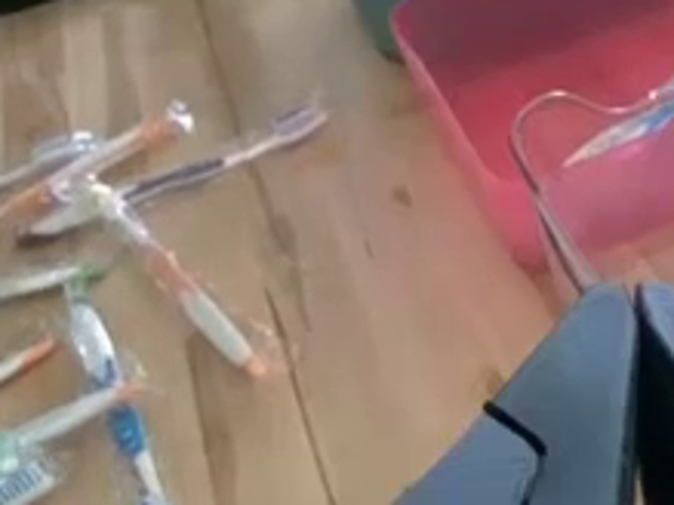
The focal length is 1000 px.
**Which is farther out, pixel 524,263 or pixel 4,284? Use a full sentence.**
Between pixel 4,284 and pixel 524,263, the one that lies farther from the camera is pixel 4,284.

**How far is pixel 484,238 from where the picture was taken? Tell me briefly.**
In camera coordinates, pixel 484,238 has a depth of 0.511m.

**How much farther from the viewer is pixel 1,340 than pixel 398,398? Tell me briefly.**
Measured from the camera, pixel 1,340 sits behind pixel 398,398 by 0.096m.

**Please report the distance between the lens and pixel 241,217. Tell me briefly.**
The camera's distance to pixel 241,217 comes out to 0.574m.

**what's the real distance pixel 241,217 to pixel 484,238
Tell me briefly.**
The straight-line distance between pixel 241,217 and pixel 484,238 is 0.140m.

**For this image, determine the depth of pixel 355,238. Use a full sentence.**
Seen from the camera, pixel 355,238 lies at a depth of 0.537m.

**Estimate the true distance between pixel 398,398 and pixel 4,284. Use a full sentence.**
The direct distance between pixel 398,398 and pixel 4,284 works out to 0.239m.

